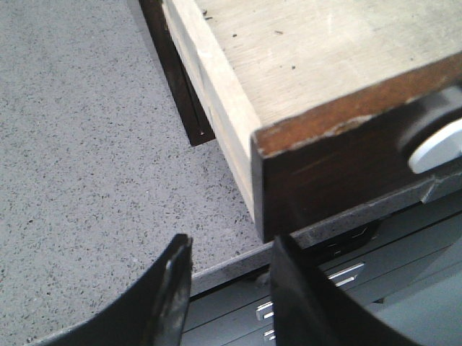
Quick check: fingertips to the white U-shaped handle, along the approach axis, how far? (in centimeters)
0.9 cm.
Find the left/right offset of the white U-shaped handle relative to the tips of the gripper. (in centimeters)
6.7 cm to the right.
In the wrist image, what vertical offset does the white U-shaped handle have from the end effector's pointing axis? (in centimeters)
3.5 cm up.
